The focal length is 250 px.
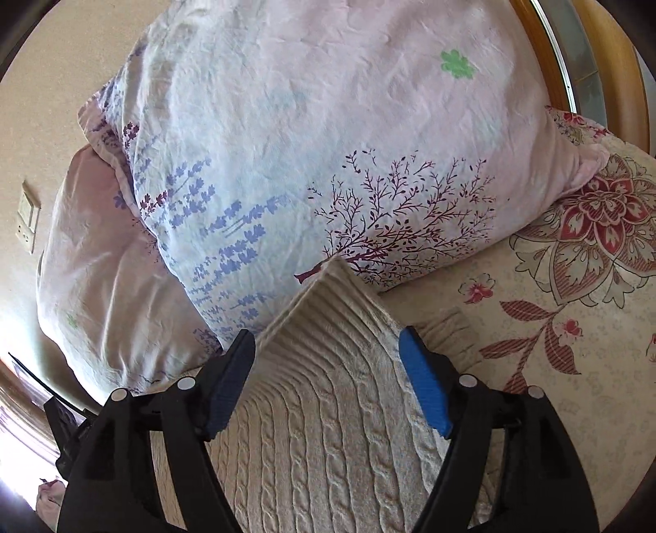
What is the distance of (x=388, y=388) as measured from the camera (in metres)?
0.13

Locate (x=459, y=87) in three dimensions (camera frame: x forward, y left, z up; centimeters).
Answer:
(10.6, -7.7, 10.5)

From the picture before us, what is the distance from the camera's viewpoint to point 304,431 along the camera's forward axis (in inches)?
5.60

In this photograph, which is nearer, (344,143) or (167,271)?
(344,143)

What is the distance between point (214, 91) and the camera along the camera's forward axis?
0.452 ft

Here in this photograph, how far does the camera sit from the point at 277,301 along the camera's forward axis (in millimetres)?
190

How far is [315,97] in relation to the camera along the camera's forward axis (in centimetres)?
12.5

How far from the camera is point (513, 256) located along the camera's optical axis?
15.2 cm

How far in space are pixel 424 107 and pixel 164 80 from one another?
217 millimetres

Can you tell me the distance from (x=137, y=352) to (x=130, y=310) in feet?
0.21

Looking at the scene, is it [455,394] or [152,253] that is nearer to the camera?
[455,394]

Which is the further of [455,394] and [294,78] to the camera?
[294,78]

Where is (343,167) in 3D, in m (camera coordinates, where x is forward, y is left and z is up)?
(0.138, -0.009, 0.057)

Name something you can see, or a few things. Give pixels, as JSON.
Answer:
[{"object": "wall switch", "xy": [27, 217]}]

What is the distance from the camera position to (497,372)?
0.378ft

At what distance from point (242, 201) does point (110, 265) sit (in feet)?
0.69

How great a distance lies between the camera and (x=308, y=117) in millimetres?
130

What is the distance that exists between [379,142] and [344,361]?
0.435ft
